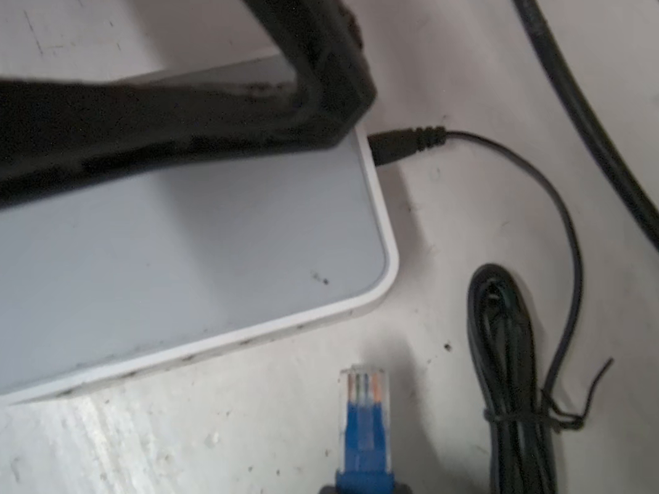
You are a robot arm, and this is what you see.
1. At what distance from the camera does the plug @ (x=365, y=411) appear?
93mm.
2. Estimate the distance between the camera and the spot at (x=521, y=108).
134mm.
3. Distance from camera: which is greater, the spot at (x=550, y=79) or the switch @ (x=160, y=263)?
The spot at (x=550, y=79).
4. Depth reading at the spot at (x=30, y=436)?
114mm.
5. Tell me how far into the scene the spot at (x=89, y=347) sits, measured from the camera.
97mm.
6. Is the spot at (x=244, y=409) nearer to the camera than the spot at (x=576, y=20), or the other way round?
The spot at (x=244, y=409).
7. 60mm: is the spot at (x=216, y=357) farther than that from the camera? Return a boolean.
True
